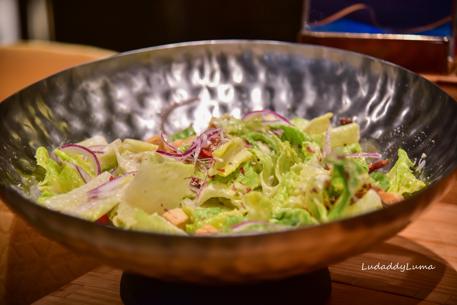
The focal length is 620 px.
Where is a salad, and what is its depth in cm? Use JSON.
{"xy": [224, 178], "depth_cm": 37.1}
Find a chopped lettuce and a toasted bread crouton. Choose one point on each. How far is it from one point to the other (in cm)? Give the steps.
Chopped lettuce: at (158, 184), depth ~ 32.9 cm
Toasted bread crouton: at (389, 197), depth ~ 32.7 cm
Difference across the image ~ 12.2 cm
Depth difference = 32.9 - 32.7 = 0.2 cm
Straight-line distance = sqrt(difference across the image**2 + depth difference**2) = sqrt(12.2**2 + 0.2**2) = 12.2 cm
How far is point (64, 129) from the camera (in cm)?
42.2
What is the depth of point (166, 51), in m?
0.484
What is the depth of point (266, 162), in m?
0.383
